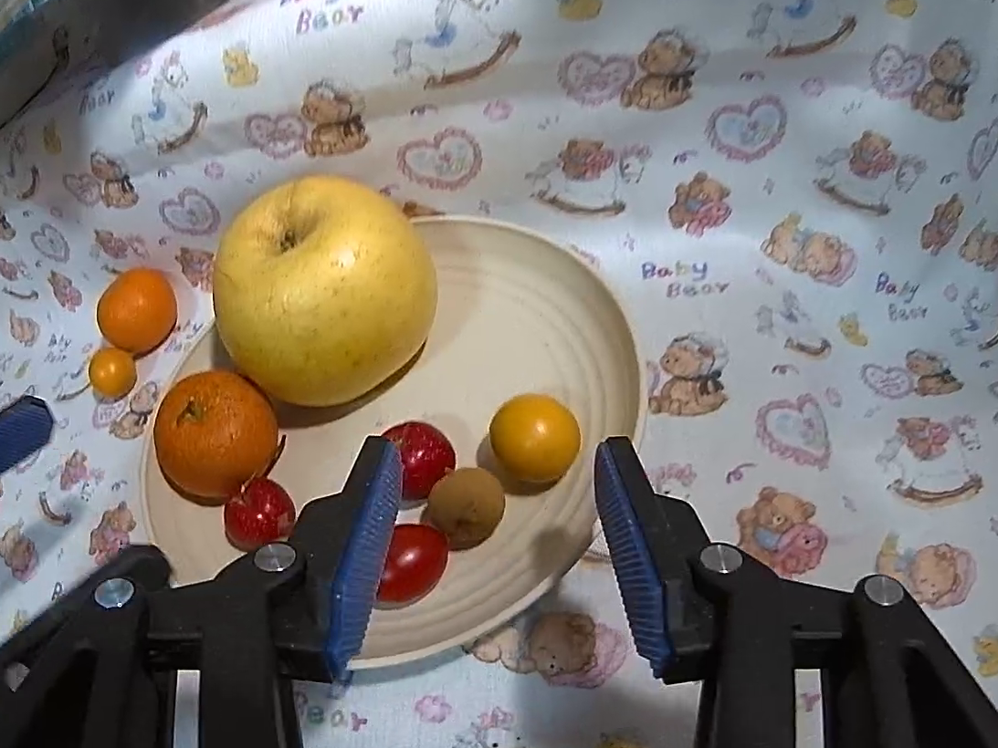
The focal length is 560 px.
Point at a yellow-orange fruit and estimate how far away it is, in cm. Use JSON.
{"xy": [535, 437], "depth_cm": 16.4}
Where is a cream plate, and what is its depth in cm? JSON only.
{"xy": [572, 312], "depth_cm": 22.2}
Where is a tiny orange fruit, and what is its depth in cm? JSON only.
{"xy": [112, 371], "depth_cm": 24.4}
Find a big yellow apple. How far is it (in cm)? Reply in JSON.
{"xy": [326, 301], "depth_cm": 17.2}
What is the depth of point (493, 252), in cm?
24.6
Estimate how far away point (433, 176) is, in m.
0.240
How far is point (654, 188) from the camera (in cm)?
24.1
